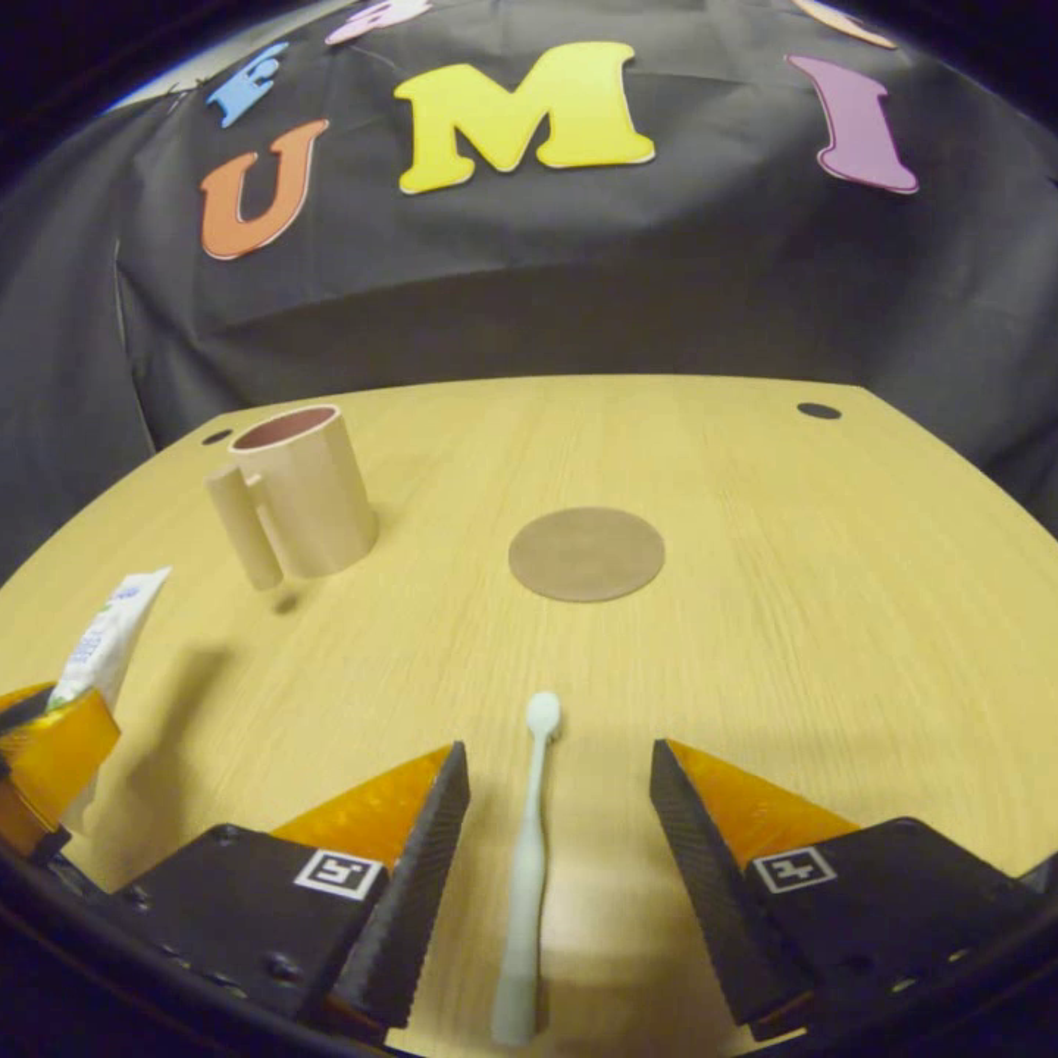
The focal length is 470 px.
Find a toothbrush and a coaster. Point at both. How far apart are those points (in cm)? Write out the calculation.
Toothbrush: pixel (532, 836), depth ~ 13.4 cm
Coaster: pixel (587, 554), depth ~ 28.0 cm
Gap across the image ~ 11.0 cm
Depth gap = 28.0 - 13.4 = 14.6 cm
Straight-line distance = sqrt(gap across the image**2 + depth gap**2) = sqrt(11.0**2 + 14.6**2) = 18.3 cm
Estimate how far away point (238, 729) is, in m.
0.174
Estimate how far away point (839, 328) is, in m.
0.515
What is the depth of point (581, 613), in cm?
23.9
